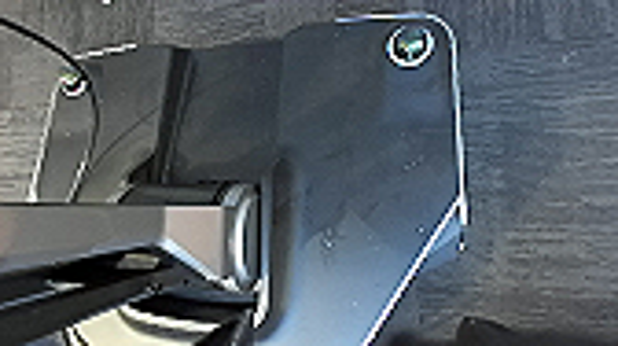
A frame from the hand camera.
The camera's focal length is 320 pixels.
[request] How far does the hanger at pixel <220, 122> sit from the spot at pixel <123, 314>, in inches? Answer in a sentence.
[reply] This image doesn't seem to have a hanger in it.
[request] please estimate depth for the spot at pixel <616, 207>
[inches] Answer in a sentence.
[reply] The image puts the spot at pixel <616, 207> at a depth of 22.3 inches.
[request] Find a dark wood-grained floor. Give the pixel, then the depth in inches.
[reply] <542, 167>, 23.5 inches
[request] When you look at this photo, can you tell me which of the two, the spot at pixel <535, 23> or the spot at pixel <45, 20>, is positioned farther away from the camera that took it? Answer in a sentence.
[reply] Looking at the spot at pixel <535, 23> and the spot at pixel <45, 20>, the one further back is the spot at pixel <45, 20>.
